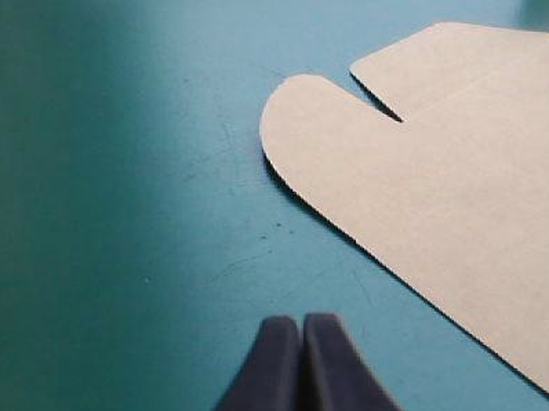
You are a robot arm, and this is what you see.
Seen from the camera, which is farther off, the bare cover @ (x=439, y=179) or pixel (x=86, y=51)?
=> pixel (x=86, y=51)
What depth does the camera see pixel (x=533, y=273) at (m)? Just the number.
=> 0.352
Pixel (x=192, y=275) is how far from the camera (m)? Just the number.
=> 0.376
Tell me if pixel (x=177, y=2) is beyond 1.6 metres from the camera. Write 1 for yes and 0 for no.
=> 0
